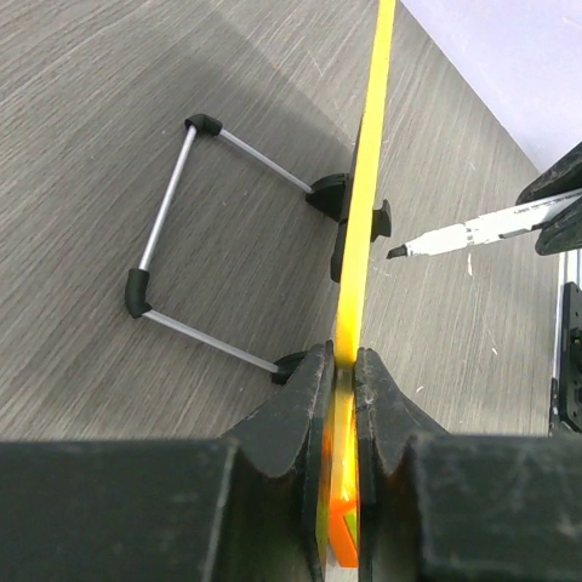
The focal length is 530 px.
Question: find the forward offset of the marker located at column 519, row 218 from the fingertips along the tool axis
1) 53 mm
2) 33 mm
Answer: 1

Question: Based on this wrist cam shot, is the marker located at column 519, row 218 left of where the TCP is now?
1) No
2) Yes
Answer: 1

